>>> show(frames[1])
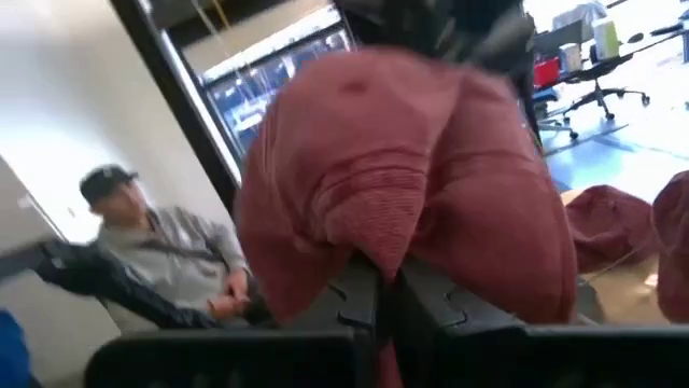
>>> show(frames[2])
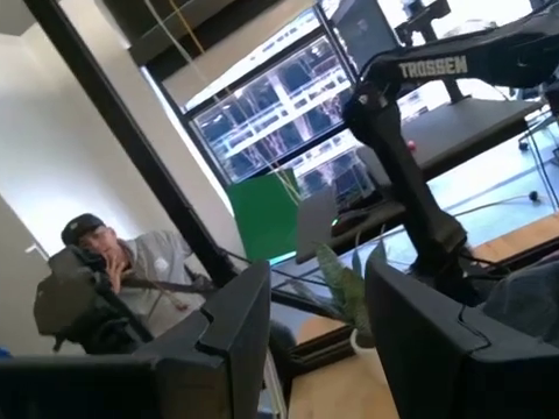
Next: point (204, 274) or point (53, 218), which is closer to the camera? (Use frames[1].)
That would be point (204, 274).
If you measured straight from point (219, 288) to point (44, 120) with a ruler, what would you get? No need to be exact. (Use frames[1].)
I'd say 2.3 m.
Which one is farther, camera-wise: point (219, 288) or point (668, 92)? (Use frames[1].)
Point (668, 92), I'd say.
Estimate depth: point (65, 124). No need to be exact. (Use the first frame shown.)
That's 2.8 m.
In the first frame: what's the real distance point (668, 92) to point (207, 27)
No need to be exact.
Best guess: 4.1 m.
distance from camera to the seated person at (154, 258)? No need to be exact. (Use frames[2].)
It's roughly 1.6 m from the lens.
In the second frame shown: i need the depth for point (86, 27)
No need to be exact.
3.3 m.
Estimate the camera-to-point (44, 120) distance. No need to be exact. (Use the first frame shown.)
Close to 2.7 m.
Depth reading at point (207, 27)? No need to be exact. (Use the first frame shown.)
I'd estimate 3.2 m.
